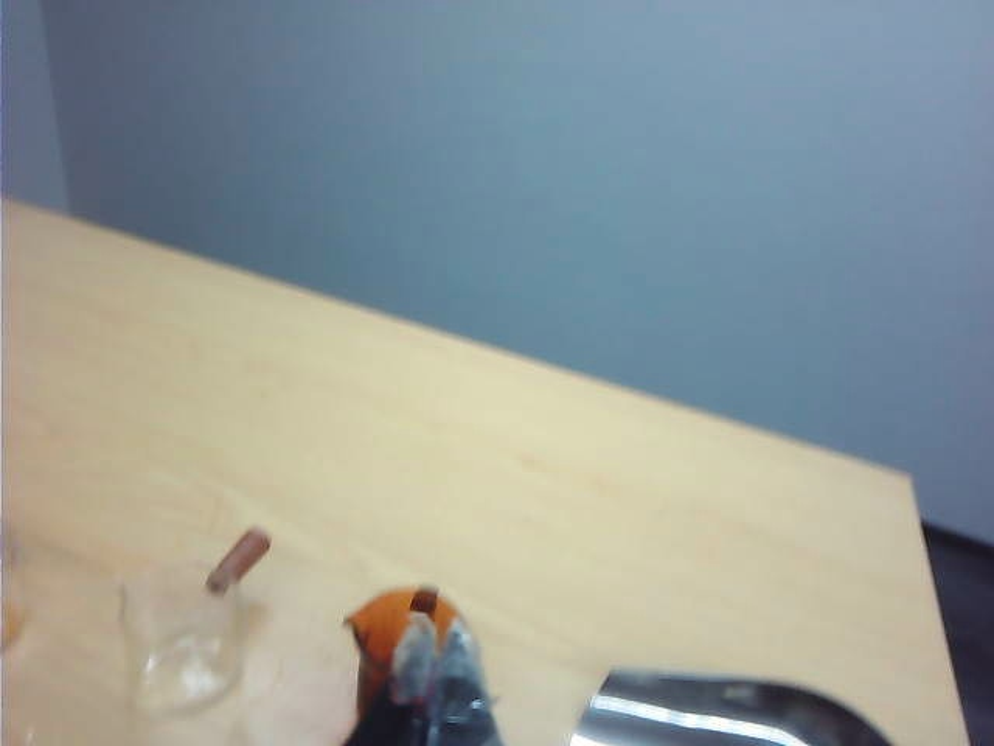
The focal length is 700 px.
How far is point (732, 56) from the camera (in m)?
1.550
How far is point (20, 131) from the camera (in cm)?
229.3
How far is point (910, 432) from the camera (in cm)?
179.3
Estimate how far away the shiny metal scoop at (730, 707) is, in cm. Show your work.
Actual size ≈ 14.2 cm
Edge pixels: (587, 707), (845, 707)
Size in pixels = 845 − 587 = 258 px
Depth = focal length × actual size / size in pixels = 700 × 14.2 / 258 = 38.5 cm
